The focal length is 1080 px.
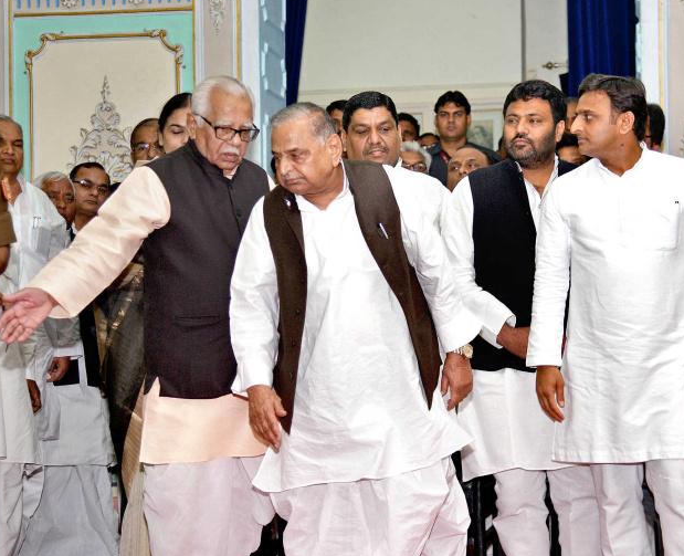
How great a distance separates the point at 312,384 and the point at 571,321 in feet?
3.50

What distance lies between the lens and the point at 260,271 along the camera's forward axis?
354 cm

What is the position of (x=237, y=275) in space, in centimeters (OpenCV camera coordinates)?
(-35, -1, 357)

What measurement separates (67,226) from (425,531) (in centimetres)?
361

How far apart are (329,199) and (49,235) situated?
89.8 inches

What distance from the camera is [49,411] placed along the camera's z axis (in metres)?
5.37

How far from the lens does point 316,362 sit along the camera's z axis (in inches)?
138

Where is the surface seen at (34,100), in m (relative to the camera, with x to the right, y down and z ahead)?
(-2.33, -1.35, 8.21)

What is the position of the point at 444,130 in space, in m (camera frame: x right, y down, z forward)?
(0.68, -0.97, 7.16)

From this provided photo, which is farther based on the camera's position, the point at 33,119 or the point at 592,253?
the point at 33,119

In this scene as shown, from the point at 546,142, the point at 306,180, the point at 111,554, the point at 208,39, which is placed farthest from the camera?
the point at 208,39

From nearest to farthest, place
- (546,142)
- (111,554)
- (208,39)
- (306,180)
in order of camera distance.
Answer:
(306,180) < (546,142) < (111,554) < (208,39)

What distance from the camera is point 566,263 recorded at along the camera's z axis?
3993 mm

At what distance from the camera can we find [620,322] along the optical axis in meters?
3.82

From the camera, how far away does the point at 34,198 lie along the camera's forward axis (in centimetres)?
539

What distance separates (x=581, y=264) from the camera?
3941 mm

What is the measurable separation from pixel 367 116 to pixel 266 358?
4.81ft

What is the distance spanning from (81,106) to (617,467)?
5.54 m

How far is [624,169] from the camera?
13.0 ft

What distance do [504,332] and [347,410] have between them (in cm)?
96

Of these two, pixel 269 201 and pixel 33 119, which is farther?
pixel 33 119

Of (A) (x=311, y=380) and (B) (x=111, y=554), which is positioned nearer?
(A) (x=311, y=380)

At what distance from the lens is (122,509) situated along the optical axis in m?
4.87
